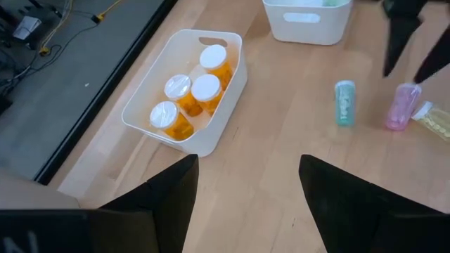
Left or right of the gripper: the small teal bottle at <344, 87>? Easy: right.
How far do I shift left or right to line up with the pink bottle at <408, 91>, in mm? It's 232 millimetres to the right.
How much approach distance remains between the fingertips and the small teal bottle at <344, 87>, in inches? 9.3 inches forward.
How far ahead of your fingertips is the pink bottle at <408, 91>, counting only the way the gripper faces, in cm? About 20.4 centimetres along the axis.
